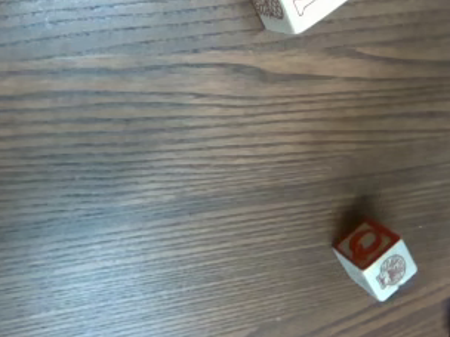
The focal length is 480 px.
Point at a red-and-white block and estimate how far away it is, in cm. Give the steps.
Pixel: (372, 252)
Edges: (352, 231), (400, 285)
Span in pixels = sqrt((400 - 352)**2 + (285 - 231)**2) = 72 px
True span ~ 4.0 cm
Depth = focal length * true span / span in pixels = 480 * 4.0 / 72 = 26.7 cm
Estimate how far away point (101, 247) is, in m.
0.234
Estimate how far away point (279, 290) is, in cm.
28.5
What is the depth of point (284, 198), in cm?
26.5
